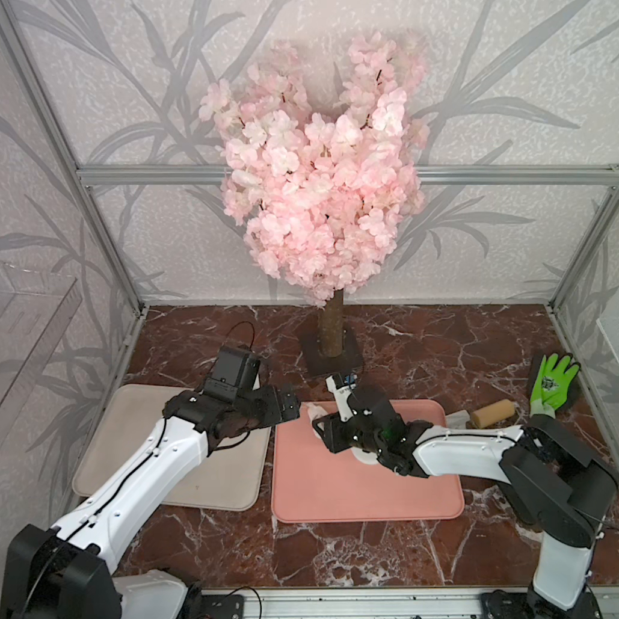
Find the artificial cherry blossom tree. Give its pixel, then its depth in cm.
(324, 226), 67.9 cm
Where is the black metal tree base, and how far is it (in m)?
(349, 359), 1.110 m
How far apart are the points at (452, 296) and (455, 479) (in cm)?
55.7
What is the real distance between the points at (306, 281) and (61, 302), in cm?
40.9
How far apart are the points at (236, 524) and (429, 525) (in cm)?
37.4
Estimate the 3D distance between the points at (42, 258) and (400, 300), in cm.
86.9
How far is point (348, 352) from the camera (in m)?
1.12
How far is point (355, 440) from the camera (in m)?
0.80
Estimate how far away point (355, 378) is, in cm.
81.6
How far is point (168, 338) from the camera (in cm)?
116.3
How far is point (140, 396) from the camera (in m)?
1.04
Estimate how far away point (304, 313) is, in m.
1.22
